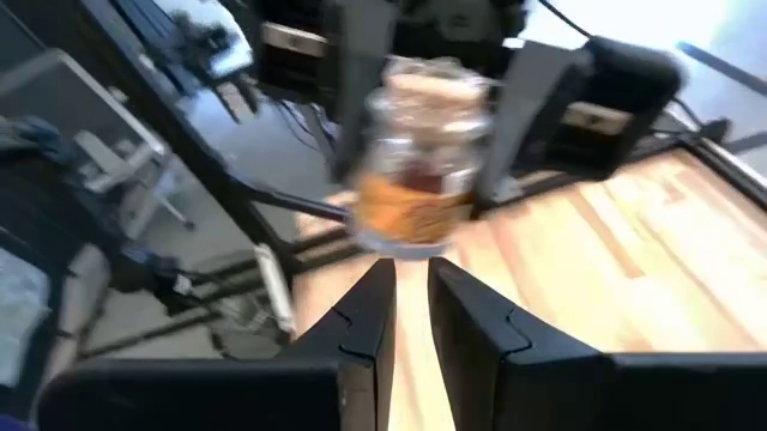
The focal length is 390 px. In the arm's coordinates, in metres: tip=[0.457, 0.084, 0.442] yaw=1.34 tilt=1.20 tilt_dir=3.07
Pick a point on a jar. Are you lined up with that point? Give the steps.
Jar: pixel (414, 180)
Going straight down, the gripper lands: below the picture
Offset right in the picture ≈ 0.004 m
Offset up in the picture ≈ 0.027 m
Picture right, in the arm's axes = (cos(yaw), sin(yaw)) = (cos(1.34), sin(1.34)) = (0.229, 0.973)
Picture up, in the arm's axes = (-sin(yaw), cos(yaw)) = (-0.973, 0.229)
Move = offset right × picture right + offset up × picture up = 0.004 × (0.229, 0.973) + 0.027 × (-0.973, 0.229) = (-0.025, 0.010) m
Target = tip + move = (0.457, 0.084) + (-0.025, 0.010) = (0.432, 0.094) m
Distance to move = √((-0.025)² + 0.010²) = 0.027 m
Lined up (within 0.02 m)? 0.027 ≥ 0.02, so no
